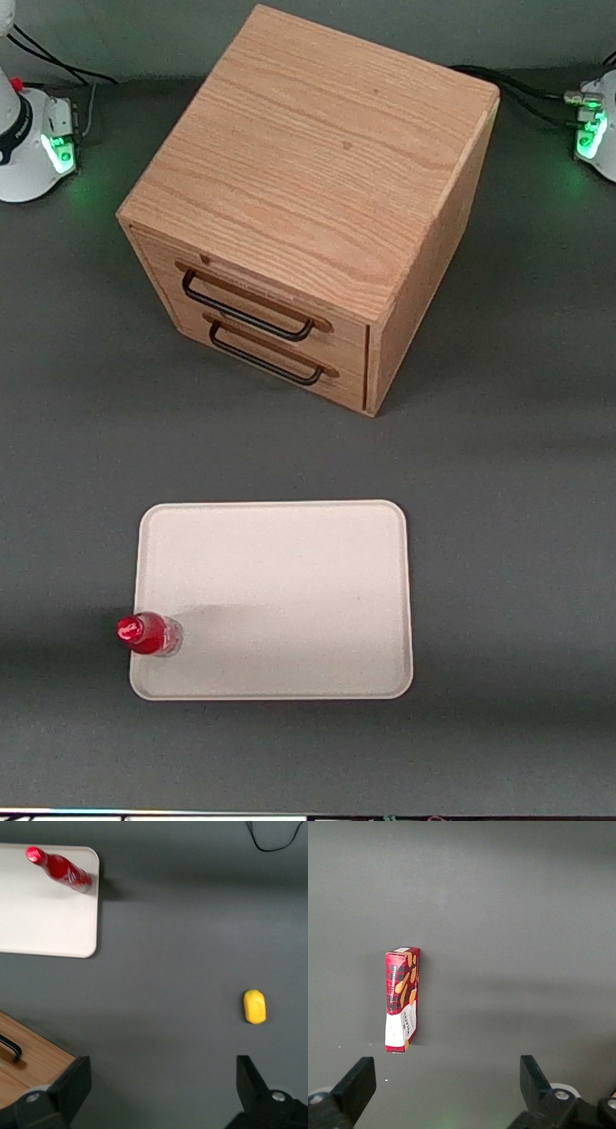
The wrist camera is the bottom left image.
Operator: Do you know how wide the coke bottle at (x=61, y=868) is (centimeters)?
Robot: The coke bottle at (x=61, y=868): about 5.0 cm.
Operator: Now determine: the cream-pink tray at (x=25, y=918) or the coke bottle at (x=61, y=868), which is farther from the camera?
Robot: The cream-pink tray is deeper.
